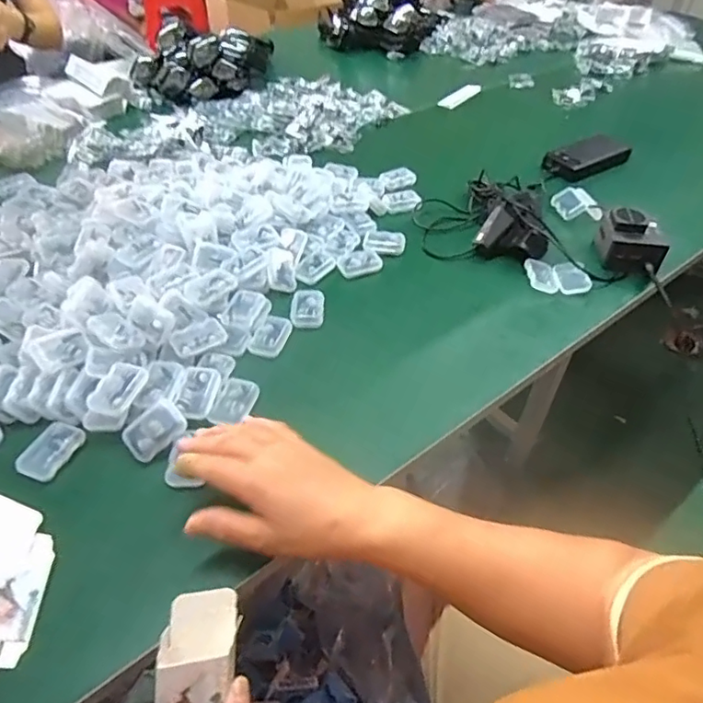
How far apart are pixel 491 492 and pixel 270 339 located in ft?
2.670

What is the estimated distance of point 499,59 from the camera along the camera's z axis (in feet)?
4.120

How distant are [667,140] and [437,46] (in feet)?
2.211

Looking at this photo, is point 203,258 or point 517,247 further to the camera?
point 517,247

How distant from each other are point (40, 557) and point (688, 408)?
1524 millimetres

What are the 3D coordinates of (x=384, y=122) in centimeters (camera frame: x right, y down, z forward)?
(6.1, -42.7, 102.0)

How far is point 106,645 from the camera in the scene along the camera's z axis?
0.437 metres

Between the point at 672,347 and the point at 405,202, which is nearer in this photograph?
the point at 405,202

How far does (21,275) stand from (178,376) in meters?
0.257

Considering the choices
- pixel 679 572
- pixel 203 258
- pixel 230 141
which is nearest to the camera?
pixel 679 572

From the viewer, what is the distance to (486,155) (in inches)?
44.09

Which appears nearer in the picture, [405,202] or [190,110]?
[405,202]

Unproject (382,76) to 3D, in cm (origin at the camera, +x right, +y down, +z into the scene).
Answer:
(7.7, -68.7, 136.5)

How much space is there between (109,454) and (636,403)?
52.41 inches

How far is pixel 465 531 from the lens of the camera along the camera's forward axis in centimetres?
42.3

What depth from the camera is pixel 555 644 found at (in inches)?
16.12

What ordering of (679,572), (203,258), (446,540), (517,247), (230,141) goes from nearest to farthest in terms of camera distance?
(679,572), (446,540), (203,258), (517,247), (230,141)

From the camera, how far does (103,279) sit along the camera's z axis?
65.4 cm

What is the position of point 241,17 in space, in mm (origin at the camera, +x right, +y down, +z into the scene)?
(-411, -1246, 2039)

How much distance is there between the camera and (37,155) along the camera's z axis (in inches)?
33.65

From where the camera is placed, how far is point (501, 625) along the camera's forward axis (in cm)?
41.6

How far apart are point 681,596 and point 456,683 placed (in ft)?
1.309

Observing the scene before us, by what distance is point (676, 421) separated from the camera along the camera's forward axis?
4.633 feet
